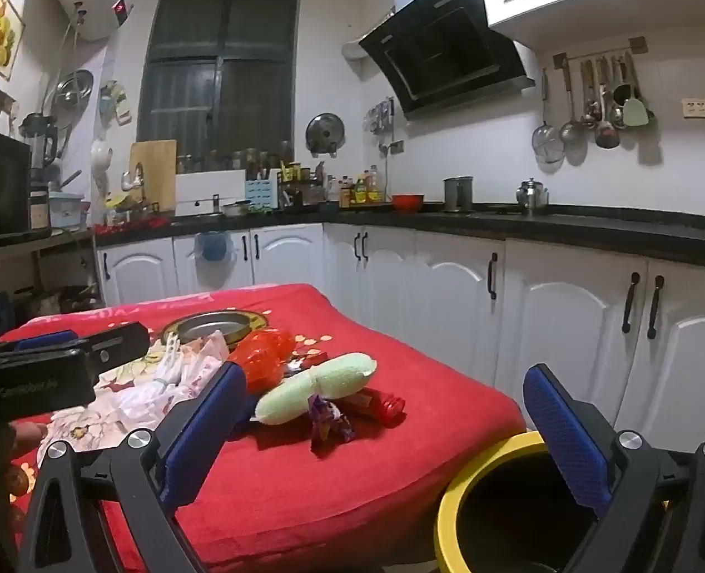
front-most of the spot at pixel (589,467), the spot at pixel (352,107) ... The spot at pixel (589,467)
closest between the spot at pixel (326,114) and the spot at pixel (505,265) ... The spot at pixel (505,265)
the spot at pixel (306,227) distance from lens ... 1.8 meters
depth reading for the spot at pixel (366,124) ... 2.3 meters
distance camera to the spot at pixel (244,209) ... 2.0 meters
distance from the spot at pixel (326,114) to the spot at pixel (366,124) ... 0.3 meters
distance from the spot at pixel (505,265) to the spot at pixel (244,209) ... 1.7 meters
